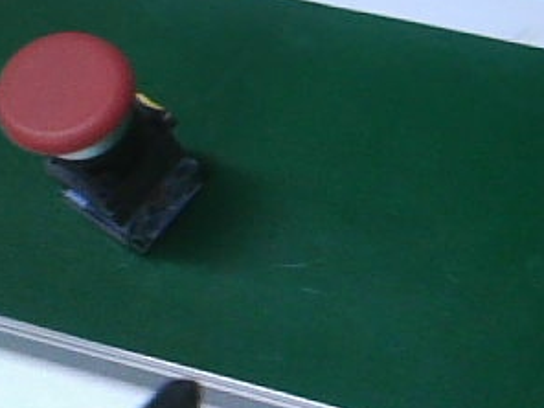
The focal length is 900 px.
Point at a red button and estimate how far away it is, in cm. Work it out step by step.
Pixel: (63, 94)
Opposite edges: (65, 32), (65, 155)
Apparent size = 155 − 32 = 123 px
Physical size ≈ 3.5 cm
Distance = focal length × physical size ÷ apparent size = 900 × 3.5 ÷ 123 = 25.6 cm
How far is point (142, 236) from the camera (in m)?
0.295
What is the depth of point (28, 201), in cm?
31.2
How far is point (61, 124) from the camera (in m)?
0.238
